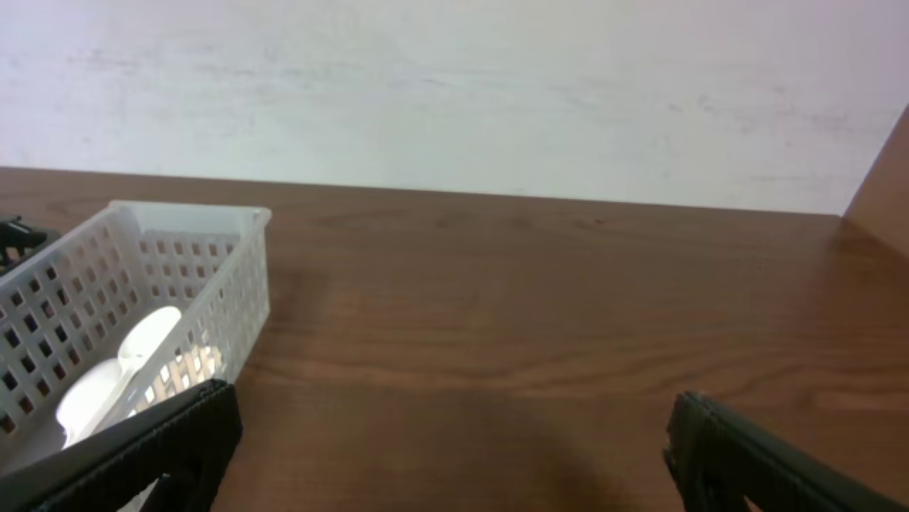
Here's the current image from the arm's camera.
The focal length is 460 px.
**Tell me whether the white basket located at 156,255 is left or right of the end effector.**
Left

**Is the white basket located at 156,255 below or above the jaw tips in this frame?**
Above

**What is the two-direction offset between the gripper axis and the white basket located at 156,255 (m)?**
Left: 0.230 m, then down: 0.078 m

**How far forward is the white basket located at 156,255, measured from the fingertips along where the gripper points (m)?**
0.250 m

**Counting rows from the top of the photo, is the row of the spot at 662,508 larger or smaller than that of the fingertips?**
Larger

